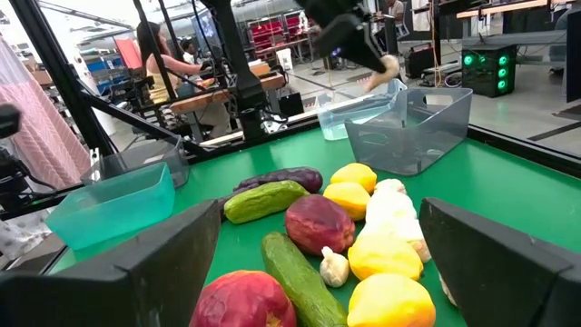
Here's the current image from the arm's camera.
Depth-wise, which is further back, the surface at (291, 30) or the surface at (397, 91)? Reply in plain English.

Comparing the surface at (291, 30) with the surface at (397, 91), the object at greater depth is the surface at (291, 30).

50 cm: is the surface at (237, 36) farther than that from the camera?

yes

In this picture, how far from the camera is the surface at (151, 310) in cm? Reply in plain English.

Along the camera's viewing axis, the surface at (151, 310) is 6.4 cm out.

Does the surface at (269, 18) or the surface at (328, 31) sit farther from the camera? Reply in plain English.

Of the pair the surface at (269, 18) and the surface at (328, 31), the one farther out is the surface at (269, 18).

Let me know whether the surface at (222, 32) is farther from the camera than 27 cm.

yes

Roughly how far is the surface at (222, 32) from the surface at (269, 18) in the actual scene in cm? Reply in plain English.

In the real scene, the surface at (222, 32) and the surface at (269, 18) are separated by 444.4 cm, point to point.

